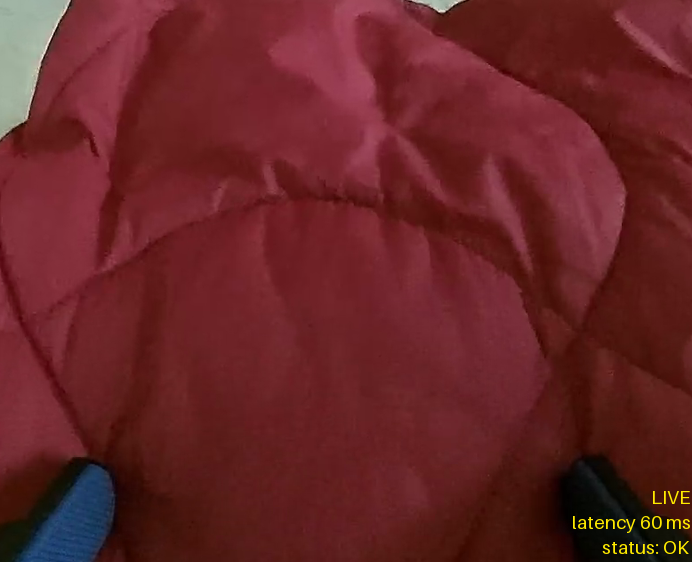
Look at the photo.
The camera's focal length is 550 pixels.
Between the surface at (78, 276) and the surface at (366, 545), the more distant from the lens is the surface at (78, 276).
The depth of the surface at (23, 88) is 340 millimeters.
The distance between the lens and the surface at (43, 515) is 83 millimeters.
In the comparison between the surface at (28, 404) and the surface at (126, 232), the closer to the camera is the surface at (28, 404).
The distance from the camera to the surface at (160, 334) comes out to 130 millimeters.
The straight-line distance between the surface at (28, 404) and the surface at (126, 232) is 54 millimeters.
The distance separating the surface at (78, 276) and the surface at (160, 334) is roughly 33 millimeters.
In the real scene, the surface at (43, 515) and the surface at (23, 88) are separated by 364 millimeters, point to point.
